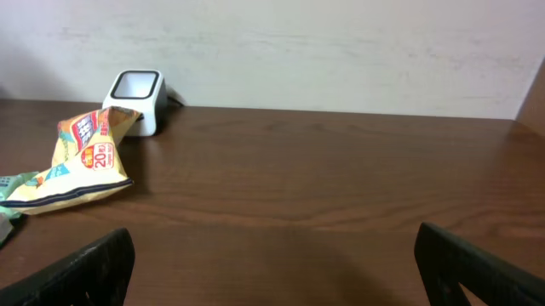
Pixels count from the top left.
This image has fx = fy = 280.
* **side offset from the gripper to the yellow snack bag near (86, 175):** 20.5 centimetres left
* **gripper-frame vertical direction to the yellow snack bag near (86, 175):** down
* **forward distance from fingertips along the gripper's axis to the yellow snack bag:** 19.2 centimetres
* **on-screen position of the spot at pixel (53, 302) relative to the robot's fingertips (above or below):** below
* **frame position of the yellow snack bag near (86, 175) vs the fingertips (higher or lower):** higher
